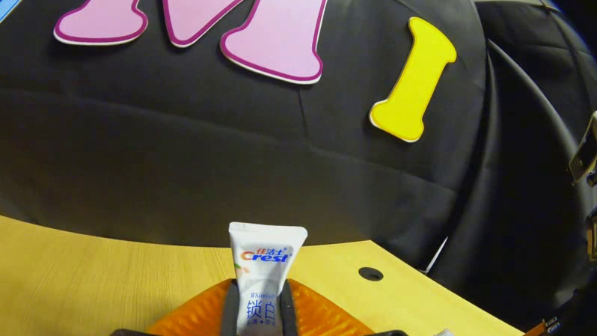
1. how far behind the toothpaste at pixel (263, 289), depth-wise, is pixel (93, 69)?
2.5 inches
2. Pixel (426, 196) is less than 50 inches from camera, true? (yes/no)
yes
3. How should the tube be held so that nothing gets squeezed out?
Grip it gently and avoid pressing hard on its soft middle.
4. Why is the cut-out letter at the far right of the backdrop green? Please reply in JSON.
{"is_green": false, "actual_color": "yellow"}
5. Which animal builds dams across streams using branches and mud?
The beaver
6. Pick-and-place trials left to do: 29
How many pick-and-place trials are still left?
29 trials
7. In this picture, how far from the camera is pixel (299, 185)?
15.6 inches
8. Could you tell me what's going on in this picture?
A gripper holds a white tube with blue lettering above a pale wooden table, in front of a black cloth backdrop decorated with colourful cut-out letters.
